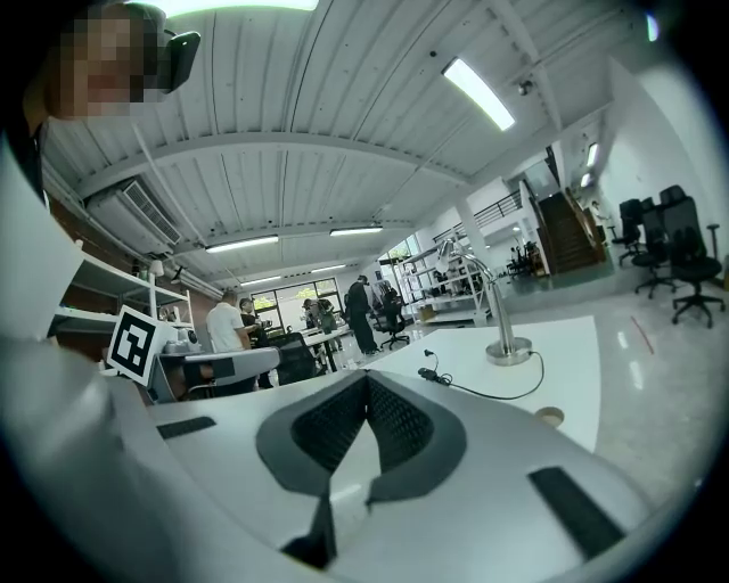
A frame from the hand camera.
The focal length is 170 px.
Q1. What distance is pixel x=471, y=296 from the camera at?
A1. Pixel x=471, y=296 sits about 296.5 centimetres away.

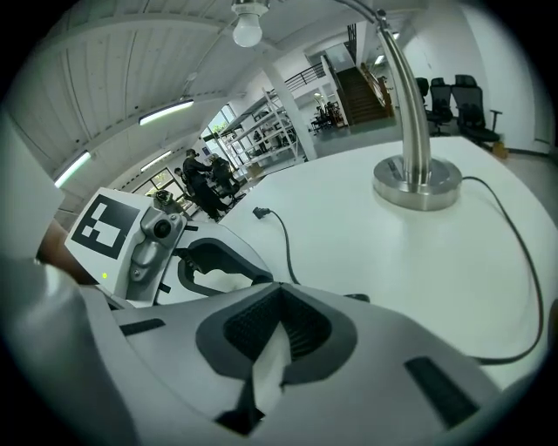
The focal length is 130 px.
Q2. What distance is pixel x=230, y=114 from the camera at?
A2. Pixel x=230, y=114 sits about 376.9 centimetres away.

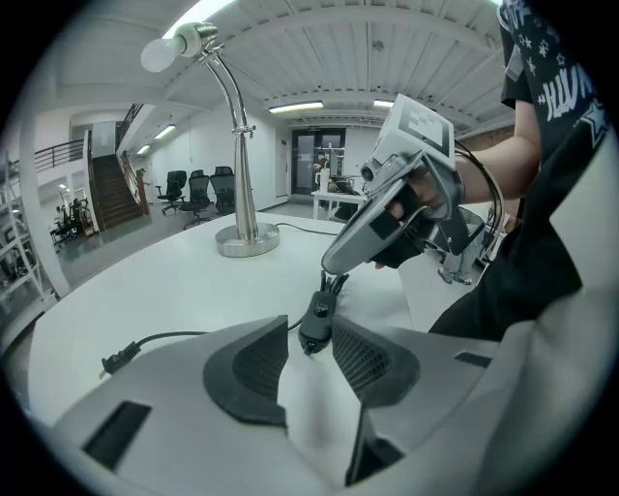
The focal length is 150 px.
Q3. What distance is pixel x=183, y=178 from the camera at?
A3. Pixel x=183, y=178 sits about 268.0 centimetres away.

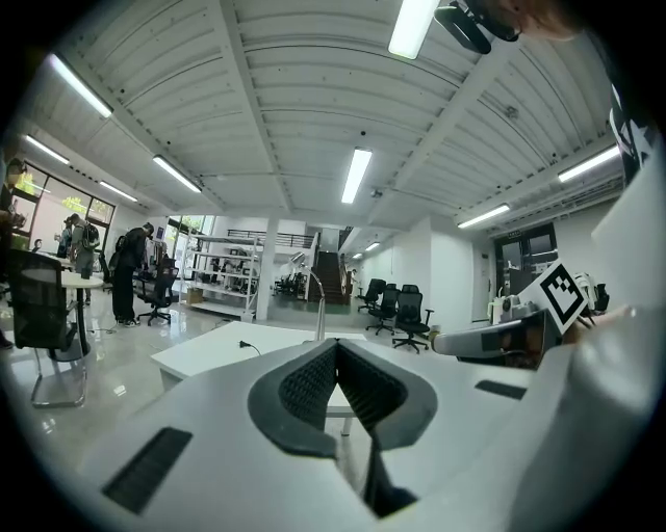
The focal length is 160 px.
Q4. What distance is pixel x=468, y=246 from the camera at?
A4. Pixel x=468, y=246 sits about 316.8 centimetres away.

